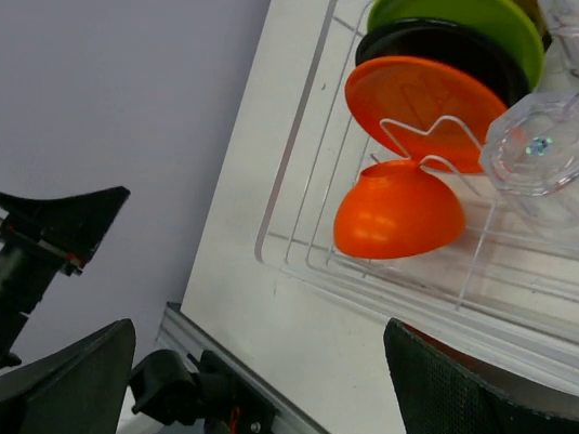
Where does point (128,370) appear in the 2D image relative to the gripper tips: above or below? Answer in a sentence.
In the 2D image, point (128,370) is below the gripper tips.

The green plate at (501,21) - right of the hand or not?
Yes

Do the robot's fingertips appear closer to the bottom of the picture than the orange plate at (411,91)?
Yes.

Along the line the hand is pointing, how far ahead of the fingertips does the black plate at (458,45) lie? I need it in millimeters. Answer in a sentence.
Counting only the direction the gripper points, the black plate at (458,45) is ahead of the jaw tips by 230 millimeters.

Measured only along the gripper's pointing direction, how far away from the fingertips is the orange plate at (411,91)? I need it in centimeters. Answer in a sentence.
Projected onto the approach axis, the distance from the fingertips to the orange plate at (411,91) comes to 24.6 centimeters.

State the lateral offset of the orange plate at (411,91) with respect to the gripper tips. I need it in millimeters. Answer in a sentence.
The side offset from the fingertips to the orange plate at (411,91) works out to 123 millimeters right.

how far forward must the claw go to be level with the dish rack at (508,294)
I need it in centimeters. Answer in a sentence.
Moving straight along its axis, the tool tip reaches the level of the dish rack at (508,294) after 12.6 centimeters.

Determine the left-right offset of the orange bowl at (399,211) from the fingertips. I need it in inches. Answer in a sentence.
Compared with the fingertips, the orange bowl at (399,211) sits off to the side by 4.3 inches right.

